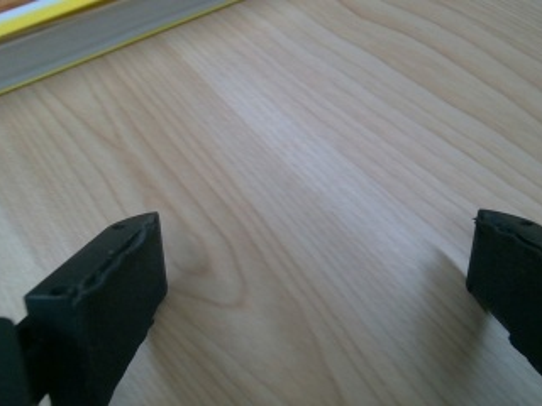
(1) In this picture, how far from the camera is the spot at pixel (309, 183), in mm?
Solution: About 114 mm
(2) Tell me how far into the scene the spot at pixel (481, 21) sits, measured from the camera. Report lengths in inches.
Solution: About 6 in
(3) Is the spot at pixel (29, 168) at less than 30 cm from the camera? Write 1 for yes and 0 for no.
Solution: 1
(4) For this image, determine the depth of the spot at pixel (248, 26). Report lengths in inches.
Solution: About 6 in
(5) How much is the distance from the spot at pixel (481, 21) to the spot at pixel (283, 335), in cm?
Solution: About 15 cm
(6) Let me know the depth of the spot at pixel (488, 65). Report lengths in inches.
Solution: About 5 in
